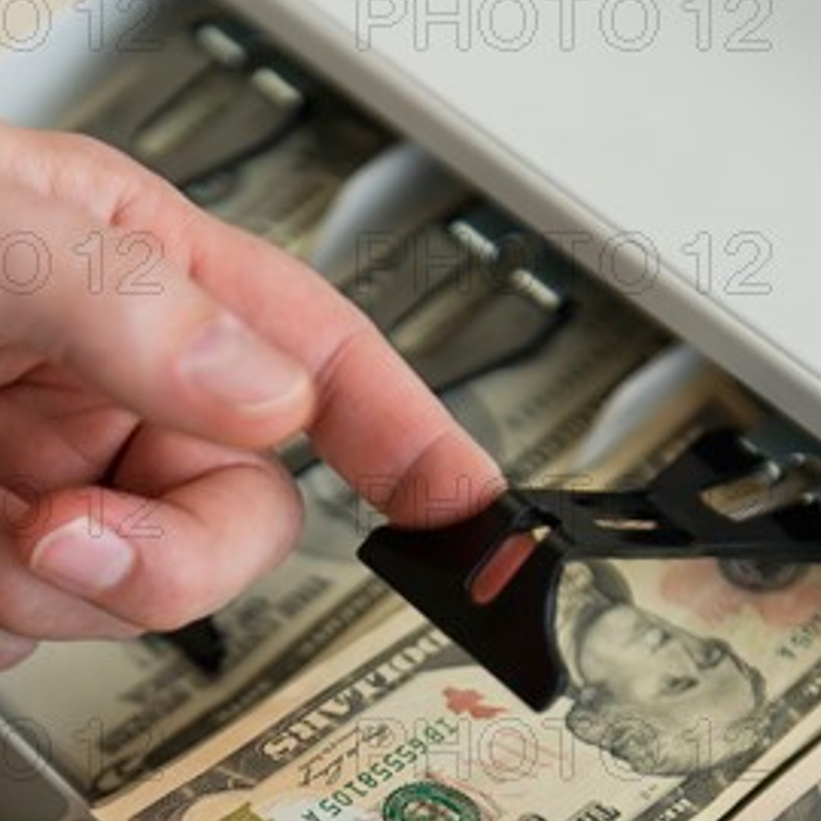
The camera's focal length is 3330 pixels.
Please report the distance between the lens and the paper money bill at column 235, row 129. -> Roughly 62.0 centimetres.
